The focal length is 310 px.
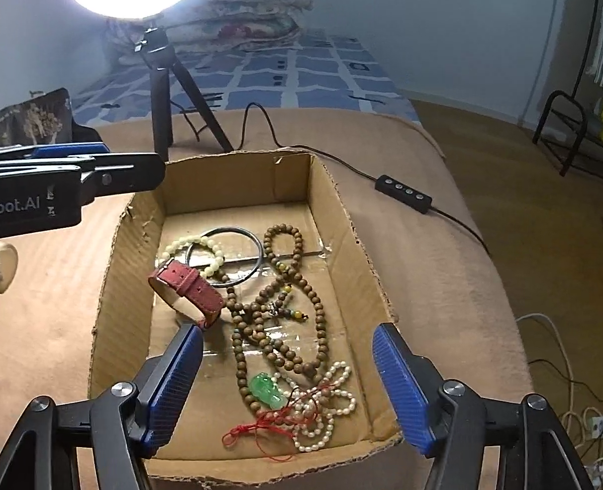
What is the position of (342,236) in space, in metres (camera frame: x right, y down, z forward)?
(0.031, -0.007, 0.235)

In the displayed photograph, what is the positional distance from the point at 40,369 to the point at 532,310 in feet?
3.091

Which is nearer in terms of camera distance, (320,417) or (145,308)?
(320,417)

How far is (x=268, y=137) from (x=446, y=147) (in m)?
0.993

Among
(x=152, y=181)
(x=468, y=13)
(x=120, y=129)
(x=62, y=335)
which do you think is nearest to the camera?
(x=152, y=181)

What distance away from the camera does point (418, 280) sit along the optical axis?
26.7 cm

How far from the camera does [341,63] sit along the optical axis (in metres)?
0.818

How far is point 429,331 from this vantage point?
9.13 inches

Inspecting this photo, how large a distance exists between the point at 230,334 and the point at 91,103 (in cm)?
81.2

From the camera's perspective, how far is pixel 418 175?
15.21 inches

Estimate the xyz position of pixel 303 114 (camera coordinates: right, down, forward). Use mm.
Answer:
(4, -222, 488)

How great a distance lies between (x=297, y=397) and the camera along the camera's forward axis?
0.181m

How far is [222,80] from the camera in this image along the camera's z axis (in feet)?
2.198

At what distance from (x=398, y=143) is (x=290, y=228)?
0.872ft

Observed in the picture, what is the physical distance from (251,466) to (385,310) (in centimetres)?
12.2

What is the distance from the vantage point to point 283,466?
129 millimetres

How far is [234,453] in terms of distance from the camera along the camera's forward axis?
0.160 meters

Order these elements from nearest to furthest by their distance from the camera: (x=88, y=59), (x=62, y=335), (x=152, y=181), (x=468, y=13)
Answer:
1. (x=152, y=181)
2. (x=62, y=335)
3. (x=88, y=59)
4. (x=468, y=13)

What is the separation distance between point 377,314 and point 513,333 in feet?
0.562

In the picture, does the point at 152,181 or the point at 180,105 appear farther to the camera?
the point at 180,105

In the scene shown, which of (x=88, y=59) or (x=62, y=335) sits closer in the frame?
(x=62, y=335)

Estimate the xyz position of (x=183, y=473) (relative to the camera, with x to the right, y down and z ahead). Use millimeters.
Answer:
(-56, 111, 109)

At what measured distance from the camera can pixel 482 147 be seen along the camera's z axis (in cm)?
118.4
